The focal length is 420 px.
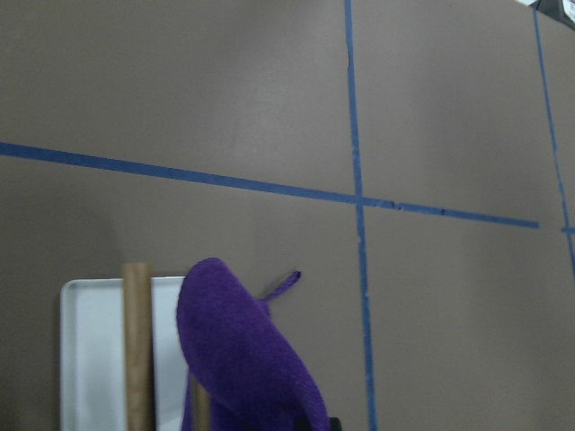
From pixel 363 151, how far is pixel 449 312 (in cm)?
23.2

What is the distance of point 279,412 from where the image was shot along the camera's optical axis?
16.5 cm

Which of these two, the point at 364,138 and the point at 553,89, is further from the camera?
the point at 553,89

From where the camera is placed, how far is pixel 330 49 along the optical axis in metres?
0.510

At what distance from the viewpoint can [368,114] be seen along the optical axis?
52.3 cm

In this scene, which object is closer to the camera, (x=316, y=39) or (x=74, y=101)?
(x=74, y=101)

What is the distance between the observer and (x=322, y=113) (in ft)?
1.594

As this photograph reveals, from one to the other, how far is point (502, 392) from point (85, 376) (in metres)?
0.508

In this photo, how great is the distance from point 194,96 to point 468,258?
0.411 m

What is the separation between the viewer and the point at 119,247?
1.143 feet

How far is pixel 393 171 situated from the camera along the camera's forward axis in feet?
1.724

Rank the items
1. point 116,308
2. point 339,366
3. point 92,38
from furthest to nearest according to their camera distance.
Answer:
point 339,366, point 92,38, point 116,308

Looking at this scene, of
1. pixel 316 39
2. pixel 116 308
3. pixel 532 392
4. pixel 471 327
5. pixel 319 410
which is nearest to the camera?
pixel 319 410

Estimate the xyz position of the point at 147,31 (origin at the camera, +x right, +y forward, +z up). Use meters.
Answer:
(-0.133, 0.396, 0.177)

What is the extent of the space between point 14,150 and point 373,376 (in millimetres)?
399

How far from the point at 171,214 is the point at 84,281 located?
0.090m

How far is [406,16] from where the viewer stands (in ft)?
1.961

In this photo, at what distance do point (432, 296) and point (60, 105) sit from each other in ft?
1.476

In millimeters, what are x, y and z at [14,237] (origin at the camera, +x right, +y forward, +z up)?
(-205, 313, -15)

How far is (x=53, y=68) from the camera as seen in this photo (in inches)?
13.71

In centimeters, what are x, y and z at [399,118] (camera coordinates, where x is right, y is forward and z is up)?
(14.7, 55.0, 13.0)

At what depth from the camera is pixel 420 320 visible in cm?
50.2

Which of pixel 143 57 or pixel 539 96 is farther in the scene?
pixel 539 96
